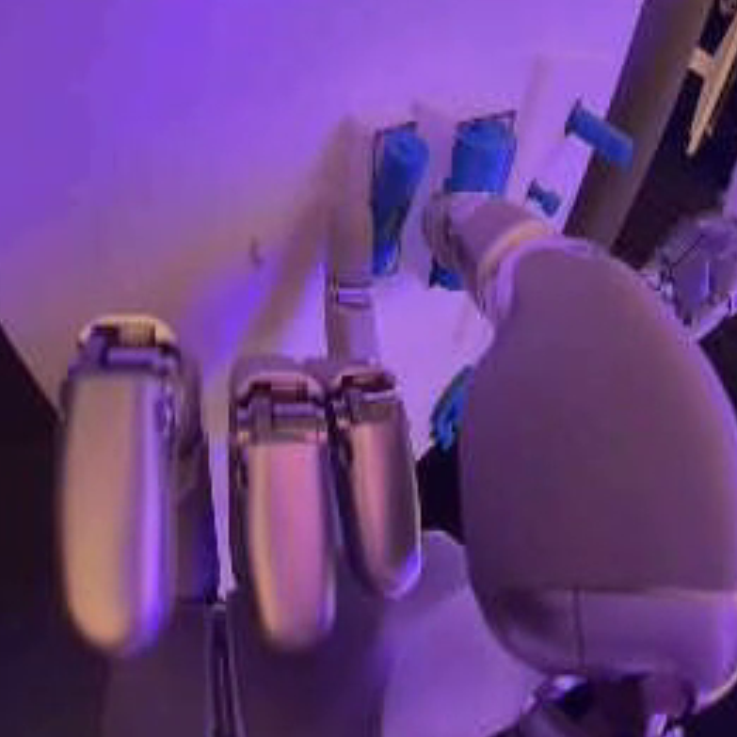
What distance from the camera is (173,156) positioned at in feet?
0.281

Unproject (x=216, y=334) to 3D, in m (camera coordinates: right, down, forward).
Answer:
(-0.054, -0.009, 0.129)

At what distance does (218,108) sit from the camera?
3.39 inches

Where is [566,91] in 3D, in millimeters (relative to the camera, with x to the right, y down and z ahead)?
(118, -135, 186)

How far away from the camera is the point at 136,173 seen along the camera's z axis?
8.1 centimetres

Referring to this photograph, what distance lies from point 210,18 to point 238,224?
0.164 ft

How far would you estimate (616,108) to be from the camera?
0.889ft

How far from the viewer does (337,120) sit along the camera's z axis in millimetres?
112

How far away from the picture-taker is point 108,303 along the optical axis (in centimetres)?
9.4

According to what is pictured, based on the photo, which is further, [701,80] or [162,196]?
[701,80]

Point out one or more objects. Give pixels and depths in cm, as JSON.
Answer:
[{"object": "white board", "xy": [176, 63], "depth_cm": 7.2}]

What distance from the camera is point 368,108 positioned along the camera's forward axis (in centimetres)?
11.6

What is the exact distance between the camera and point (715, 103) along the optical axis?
0.941 meters

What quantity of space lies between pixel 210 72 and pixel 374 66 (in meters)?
0.054

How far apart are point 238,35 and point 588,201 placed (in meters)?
0.402

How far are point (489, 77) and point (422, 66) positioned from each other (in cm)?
4.5

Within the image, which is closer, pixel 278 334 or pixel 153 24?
pixel 153 24

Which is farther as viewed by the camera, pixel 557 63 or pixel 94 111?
pixel 557 63
